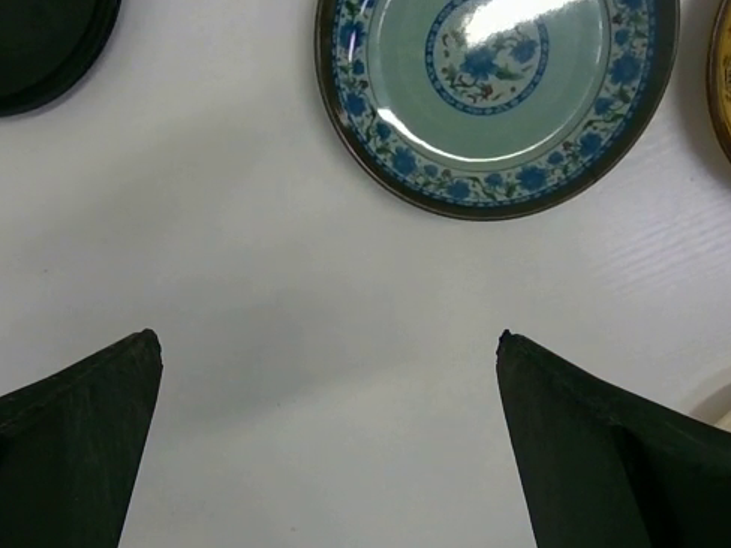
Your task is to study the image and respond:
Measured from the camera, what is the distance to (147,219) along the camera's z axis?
0.963 feet

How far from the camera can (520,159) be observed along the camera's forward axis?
0.272 meters

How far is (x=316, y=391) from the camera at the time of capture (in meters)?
0.321

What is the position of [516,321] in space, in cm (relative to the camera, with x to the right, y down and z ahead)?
(7.7, 2.4, 30.2)

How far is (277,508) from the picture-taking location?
13.71 inches

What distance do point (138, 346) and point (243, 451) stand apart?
0.721ft

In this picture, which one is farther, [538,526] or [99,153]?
[99,153]

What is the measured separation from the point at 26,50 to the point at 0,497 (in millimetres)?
245

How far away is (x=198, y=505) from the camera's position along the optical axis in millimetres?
350

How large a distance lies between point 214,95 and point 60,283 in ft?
0.434

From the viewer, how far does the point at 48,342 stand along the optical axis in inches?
12.54

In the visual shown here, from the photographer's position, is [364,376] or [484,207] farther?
[364,376]

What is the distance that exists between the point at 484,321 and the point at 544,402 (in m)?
0.189

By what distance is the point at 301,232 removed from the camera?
0.959 feet

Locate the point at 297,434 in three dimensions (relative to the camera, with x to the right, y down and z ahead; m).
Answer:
(-0.039, 0.091, 0.331)

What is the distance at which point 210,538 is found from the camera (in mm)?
358

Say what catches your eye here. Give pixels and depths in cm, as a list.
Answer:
- blue-grey plate [498,56]: 26.0 cm

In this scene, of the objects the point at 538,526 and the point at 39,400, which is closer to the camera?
the point at 39,400
